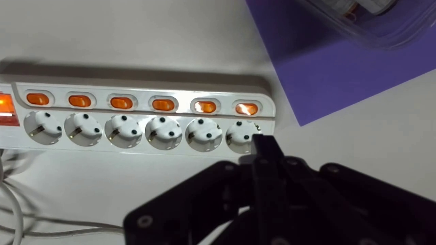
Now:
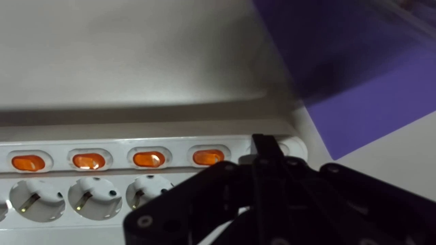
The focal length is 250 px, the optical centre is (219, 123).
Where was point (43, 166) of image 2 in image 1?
[89, 104]
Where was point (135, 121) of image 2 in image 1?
[154, 81]
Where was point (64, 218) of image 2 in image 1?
[99, 145]
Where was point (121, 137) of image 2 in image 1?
[145, 88]
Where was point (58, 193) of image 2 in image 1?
[95, 128]
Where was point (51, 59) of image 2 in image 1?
[99, 30]
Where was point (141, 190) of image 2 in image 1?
[154, 131]
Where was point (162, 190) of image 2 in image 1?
[170, 133]
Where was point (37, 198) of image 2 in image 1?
[80, 131]
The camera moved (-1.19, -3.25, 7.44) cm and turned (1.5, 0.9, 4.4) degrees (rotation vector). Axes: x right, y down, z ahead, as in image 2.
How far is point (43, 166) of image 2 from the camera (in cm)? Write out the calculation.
In image 1: (89, 104)
Lens distortion: small
Corrected for the turn = (89, 104) rotated by (-1.5, -0.9, -4.4) degrees = (83, 121)
Shift in y = 121 - 166 = -45 px
Pixels from centre = 121 - 123 = -2 px
Depth = (focal length * move down - pixels from centre * move ahead) / shift = (250 * (-3.25) - (-2) * 7.44) / (-45) = (-812.5 - (-14.88)) / (-45) = -797.62 / (-45) = 17.7 cm
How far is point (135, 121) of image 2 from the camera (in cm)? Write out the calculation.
In image 1: (154, 81)
Lens distortion: small
Corrected for the turn = (154, 81) rotated by (-1.5, -0.9, -4.4) degrees = (147, 93)
Shift in y = 93 - 121 = -28 px
Pixels from centre = 93 - 123 = -30 px
Depth = (focal length * move down - pixels from centre * move ahead) / shift = (250 * (-3.25) - (-30) * 7.44) / (-28) = (-812.5 - (-223.2)) / (-28) = -589.3 / (-28) = 21.0 cm
